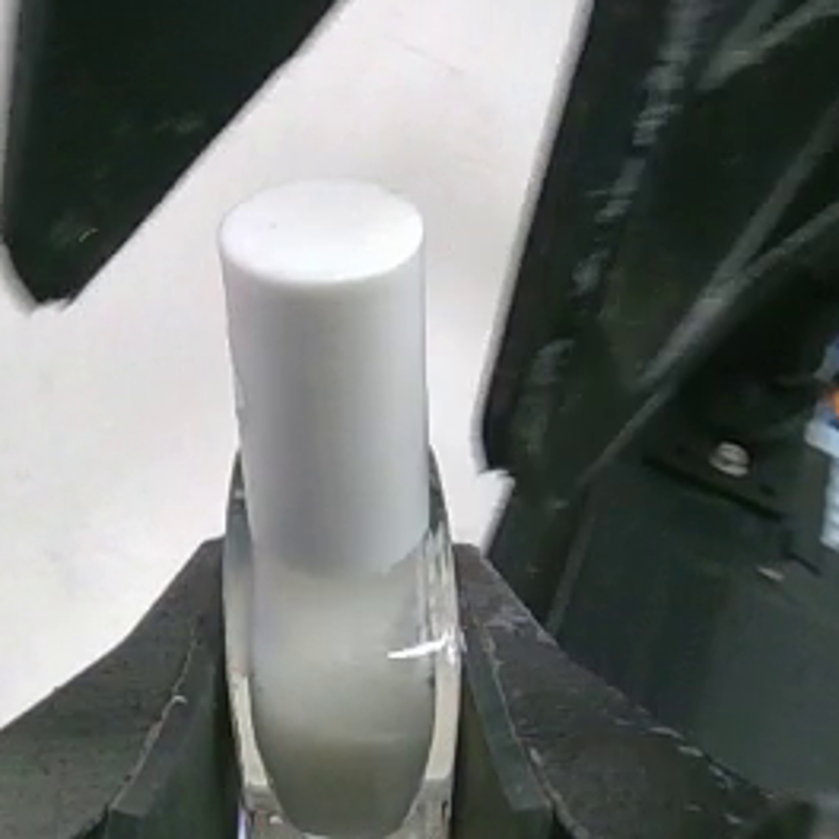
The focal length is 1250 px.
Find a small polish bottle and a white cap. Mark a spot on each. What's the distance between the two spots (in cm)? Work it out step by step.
Small polish bottle: at (341, 595), depth ≈ 11.1 cm
White cap: at (322, 255), depth ≈ 9.3 cm
Difference in the image plane ≈ 2.8 cm
Depth difference = 11.1 - 9.3 = 1.8 cm
Straight-line distance = √(difference in the image plane² + depth difference²) = √(2.8² + 1.8²) = 3.3 cm
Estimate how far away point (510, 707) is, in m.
0.097
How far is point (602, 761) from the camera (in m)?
0.086
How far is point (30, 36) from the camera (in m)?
0.127
